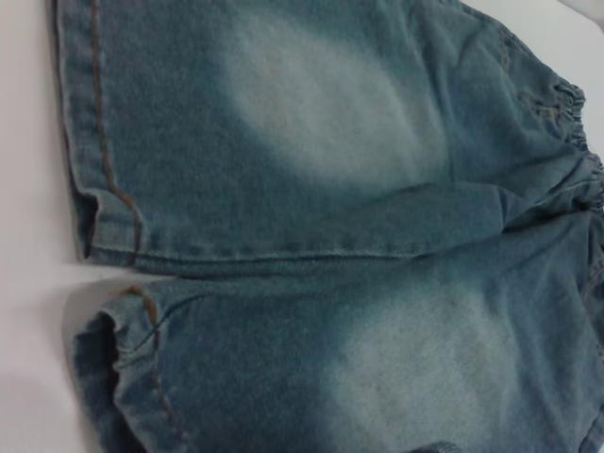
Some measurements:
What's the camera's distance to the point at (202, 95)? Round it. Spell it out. Twenty-four centimetres
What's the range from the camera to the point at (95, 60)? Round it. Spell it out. Twenty-two centimetres
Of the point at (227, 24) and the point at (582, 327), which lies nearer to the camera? The point at (227, 24)
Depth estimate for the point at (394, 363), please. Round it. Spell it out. Twenty-seven centimetres
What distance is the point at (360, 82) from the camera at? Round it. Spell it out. Thirty-two centimetres
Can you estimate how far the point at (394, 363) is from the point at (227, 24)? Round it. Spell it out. Eighteen centimetres
